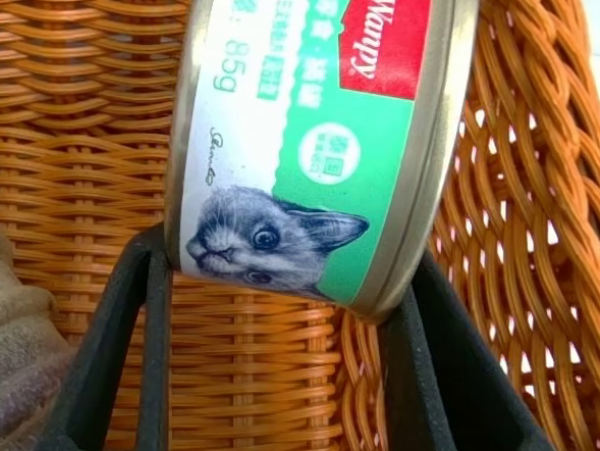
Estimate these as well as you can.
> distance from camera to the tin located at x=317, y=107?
Somewhere near 0.102 meters.
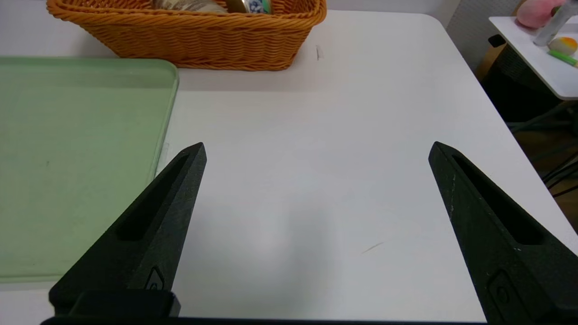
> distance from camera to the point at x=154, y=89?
Somewhere near 0.355 meters.
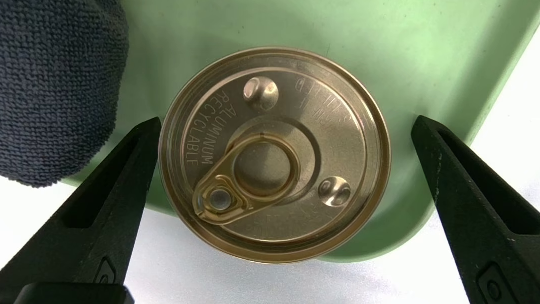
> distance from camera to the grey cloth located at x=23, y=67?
Somewhere near 0.078 meters.
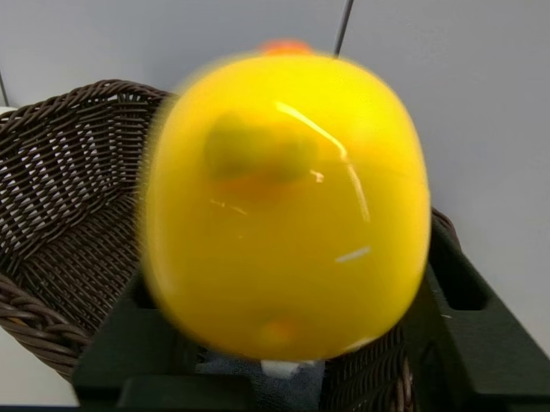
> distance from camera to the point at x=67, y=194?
Somewhere near 0.309 meters.
